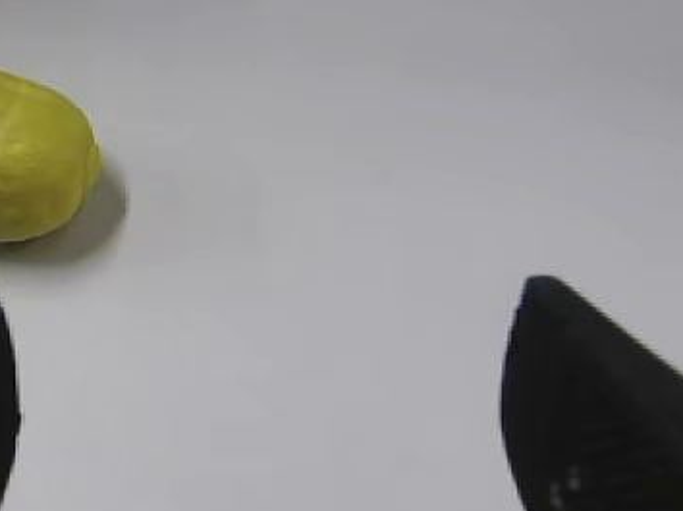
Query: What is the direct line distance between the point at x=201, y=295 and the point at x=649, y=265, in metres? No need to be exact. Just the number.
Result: 0.18
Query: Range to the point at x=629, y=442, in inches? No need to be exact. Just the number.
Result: 4
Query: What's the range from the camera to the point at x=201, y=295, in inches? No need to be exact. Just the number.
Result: 14
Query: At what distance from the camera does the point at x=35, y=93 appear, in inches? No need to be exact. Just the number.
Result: 14
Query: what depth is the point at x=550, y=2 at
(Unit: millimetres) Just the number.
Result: 462
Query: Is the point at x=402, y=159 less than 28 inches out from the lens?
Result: Yes.
